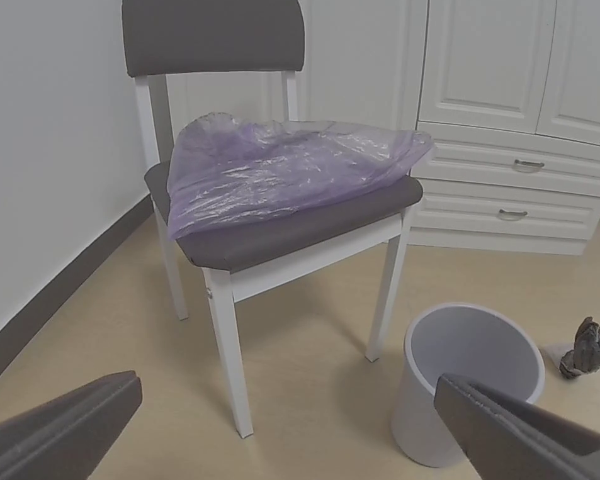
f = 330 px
Taking depth into account, the spot at pixel (14, 204) and the spot at pixel (246, 250) are 28.4 inches apart.
The depth of the spot at pixel (246, 250) is 13.5 inches.
The distance of the spot at pixel (138, 16) from the spot at pixel (466, 182) is about 39.6 inches.
In the comparison between the spot at pixel (14, 204) and the spot at pixel (266, 277), the closer to the camera is the spot at pixel (266, 277).
Weighing the spot at pixel (468, 165) against the spot at pixel (213, 156) for camera distance, the nearer is the spot at pixel (213, 156).
From the viewpoint of this photo, the spot at pixel (466, 182) is 39.0 inches away.
